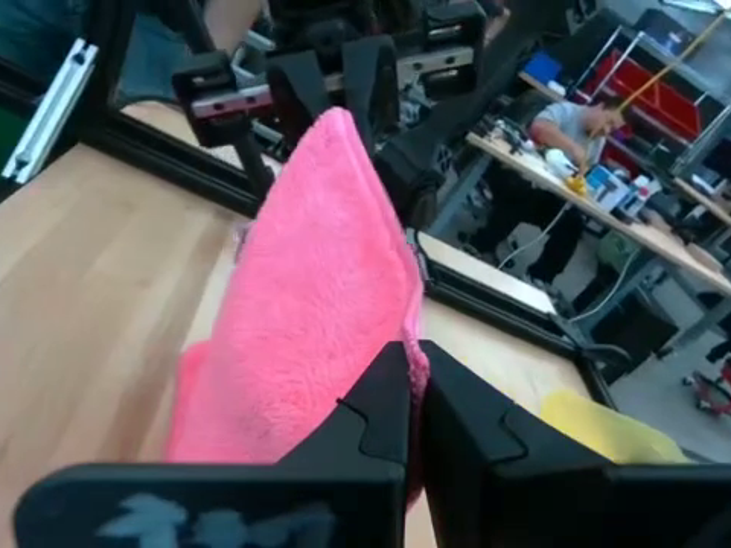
- nearest to cam (pixel x=308, y=44|pixel x=125, y=73): Pixel x=308, y=44
- depth of pixel x=107, y=127: 54.4 cm
- pixel x=704, y=395–pixel x=670, y=293 distance: 73.7 cm
- pixel x=37, y=79 depth: 51.0 cm
- pixel x=670, y=293 depth: 351.4 cm
- more remote of pixel x=704, y=395 and pixel x=637, y=326: Pixel x=704, y=395
